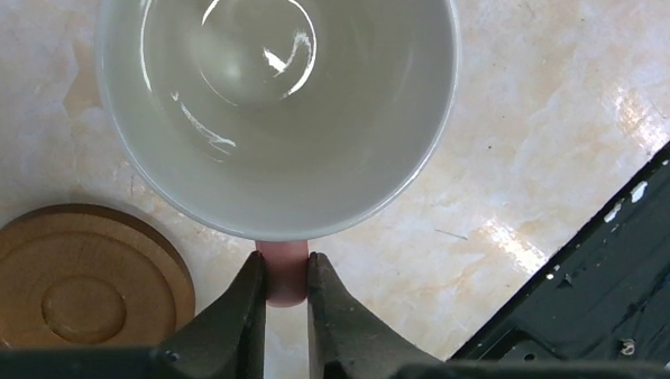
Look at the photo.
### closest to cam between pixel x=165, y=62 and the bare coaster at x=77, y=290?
pixel x=165, y=62

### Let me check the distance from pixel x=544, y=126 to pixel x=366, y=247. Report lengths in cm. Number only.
10.8

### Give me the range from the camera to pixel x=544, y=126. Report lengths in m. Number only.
0.253

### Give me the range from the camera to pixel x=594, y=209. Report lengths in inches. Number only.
10.9

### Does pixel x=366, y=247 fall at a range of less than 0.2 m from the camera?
no

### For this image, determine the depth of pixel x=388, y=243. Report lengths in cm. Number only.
25.8

